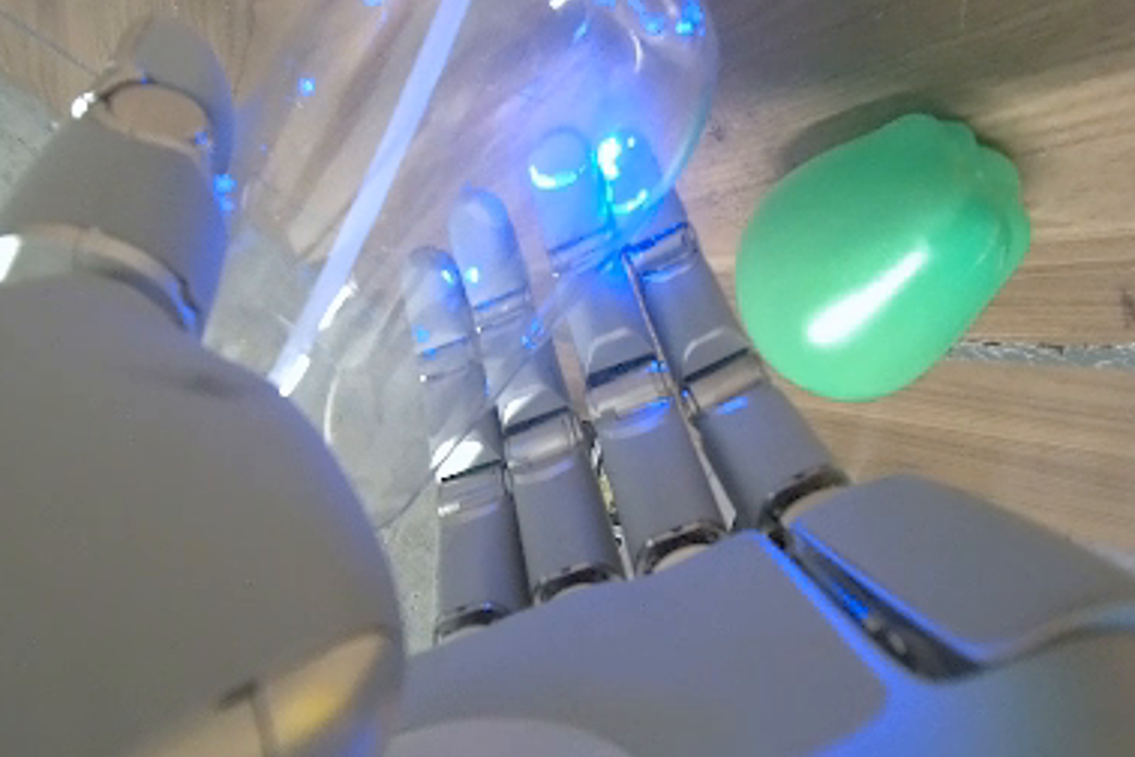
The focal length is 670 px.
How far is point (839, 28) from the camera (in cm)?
17.4
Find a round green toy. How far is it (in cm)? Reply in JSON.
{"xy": [884, 250], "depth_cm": 17.7}
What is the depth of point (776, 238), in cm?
20.1
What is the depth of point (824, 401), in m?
0.432
